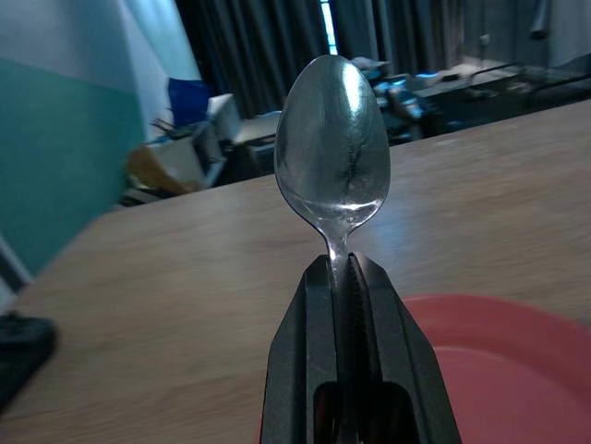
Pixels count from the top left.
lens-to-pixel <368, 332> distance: 7.2 cm
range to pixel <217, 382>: 24.0 cm
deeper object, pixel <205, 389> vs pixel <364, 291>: pixel <205, 389>
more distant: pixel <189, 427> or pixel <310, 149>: pixel <189, 427>
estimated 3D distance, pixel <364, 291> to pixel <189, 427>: 18.5 cm
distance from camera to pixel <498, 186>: 36.7 cm
